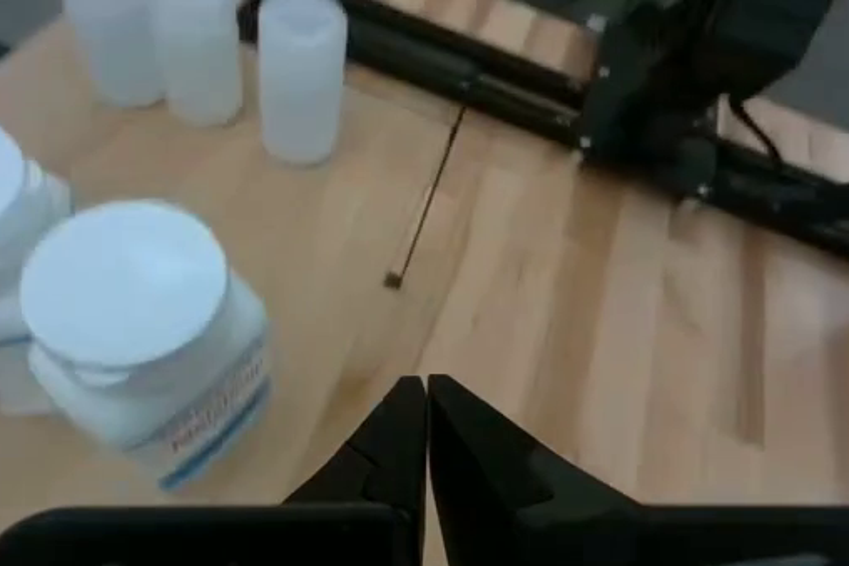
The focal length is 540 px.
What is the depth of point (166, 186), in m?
0.221
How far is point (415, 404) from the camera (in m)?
0.090
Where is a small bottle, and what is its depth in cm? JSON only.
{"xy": [299, 24], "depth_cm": 19.8}
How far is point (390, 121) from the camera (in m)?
0.261
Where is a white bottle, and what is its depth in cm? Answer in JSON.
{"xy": [144, 316], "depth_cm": 10.7}
